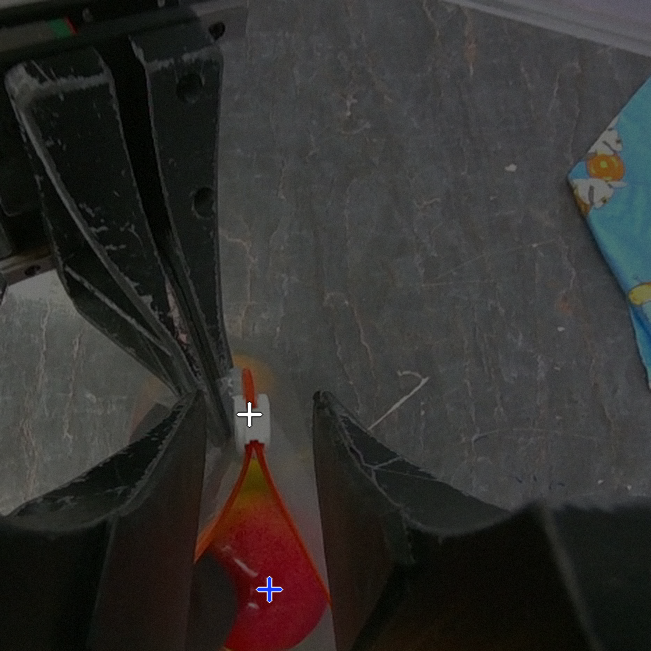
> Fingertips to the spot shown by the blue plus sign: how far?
Roughly 136 millimeters
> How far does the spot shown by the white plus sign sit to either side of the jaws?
Left by 2 millimeters
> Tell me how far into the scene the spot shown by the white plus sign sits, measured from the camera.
Roughly 141 millimeters
